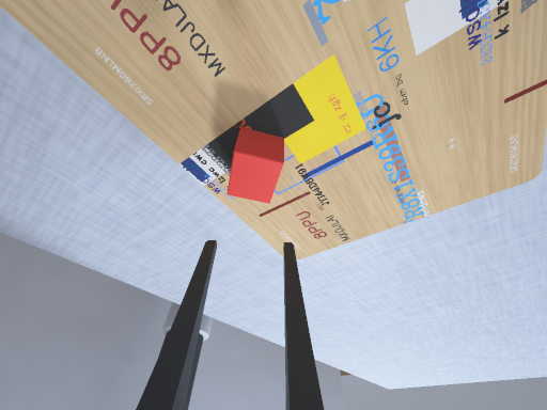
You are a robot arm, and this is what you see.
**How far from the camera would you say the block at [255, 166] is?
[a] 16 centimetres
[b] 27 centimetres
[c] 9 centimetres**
a

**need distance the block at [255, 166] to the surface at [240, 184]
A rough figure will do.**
2 centimetres

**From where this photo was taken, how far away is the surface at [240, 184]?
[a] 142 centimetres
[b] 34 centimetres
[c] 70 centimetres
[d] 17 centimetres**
d

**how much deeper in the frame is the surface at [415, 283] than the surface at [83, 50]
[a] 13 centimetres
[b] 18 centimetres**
b

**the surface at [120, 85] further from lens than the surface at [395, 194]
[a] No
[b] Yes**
a

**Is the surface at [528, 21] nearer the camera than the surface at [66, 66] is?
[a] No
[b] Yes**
b

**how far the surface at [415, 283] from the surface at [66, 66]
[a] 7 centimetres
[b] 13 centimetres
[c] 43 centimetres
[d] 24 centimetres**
c

